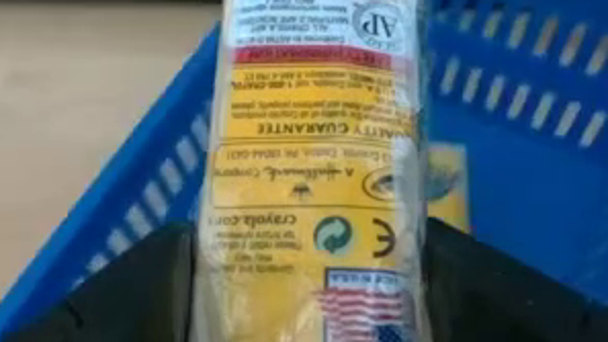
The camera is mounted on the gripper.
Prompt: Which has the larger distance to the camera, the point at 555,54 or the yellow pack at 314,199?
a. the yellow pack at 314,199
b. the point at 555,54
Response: b

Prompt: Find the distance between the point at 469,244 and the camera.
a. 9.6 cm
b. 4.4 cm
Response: a

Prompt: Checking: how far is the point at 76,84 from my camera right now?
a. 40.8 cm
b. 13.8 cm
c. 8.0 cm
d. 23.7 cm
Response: d

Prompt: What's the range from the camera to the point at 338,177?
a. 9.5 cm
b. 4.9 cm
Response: a

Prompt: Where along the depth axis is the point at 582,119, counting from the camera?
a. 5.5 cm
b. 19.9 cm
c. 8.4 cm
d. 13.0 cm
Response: b

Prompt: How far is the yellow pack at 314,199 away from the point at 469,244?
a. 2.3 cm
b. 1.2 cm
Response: a

